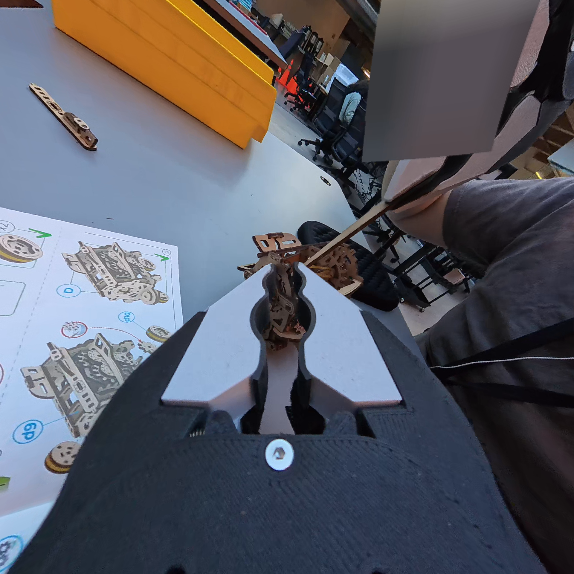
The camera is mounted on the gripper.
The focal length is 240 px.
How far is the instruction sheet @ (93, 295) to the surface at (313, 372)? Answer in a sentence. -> A straight line from the instruction sheet @ (93, 295) to the surface at (313, 372) would be 14.2 cm long.
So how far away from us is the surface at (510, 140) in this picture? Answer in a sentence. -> The distance between the lens and the surface at (510, 140) is 14.2 cm.
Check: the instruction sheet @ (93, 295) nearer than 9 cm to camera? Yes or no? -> no
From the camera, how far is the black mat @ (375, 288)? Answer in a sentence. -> From the lens, the black mat @ (375, 288) is about 34.0 cm away.
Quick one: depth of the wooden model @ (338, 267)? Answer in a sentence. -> From where the picture was taken, the wooden model @ (338, 267) is about 16.8 cm away.
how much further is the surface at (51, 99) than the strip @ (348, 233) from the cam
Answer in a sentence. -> The camera's distance to the surface at (51, 99) is greater than its distance to the strip @ (348, 233) by 6.9 cm.
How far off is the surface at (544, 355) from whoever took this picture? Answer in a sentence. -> From the viewpoint of this photo, the surface at (544, 355) is 24.5 cm away.
